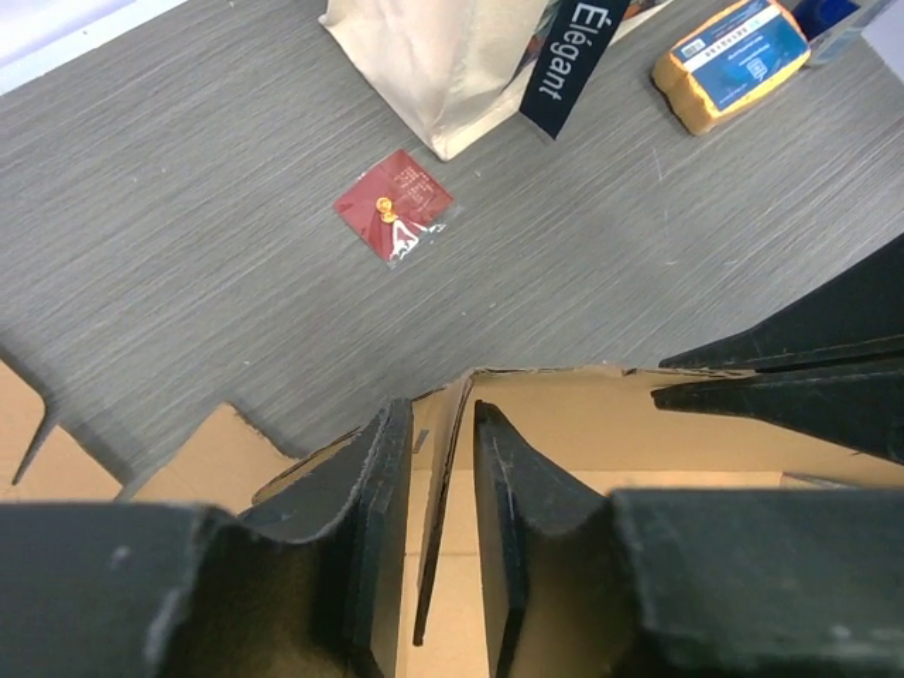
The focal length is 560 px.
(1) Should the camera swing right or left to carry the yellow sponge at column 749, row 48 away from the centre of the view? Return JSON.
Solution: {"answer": "left"}
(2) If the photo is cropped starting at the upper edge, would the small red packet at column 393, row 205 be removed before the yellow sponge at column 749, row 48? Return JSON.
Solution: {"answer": "no"}
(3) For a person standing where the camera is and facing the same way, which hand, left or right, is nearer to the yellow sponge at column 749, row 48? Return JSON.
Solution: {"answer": "right"}
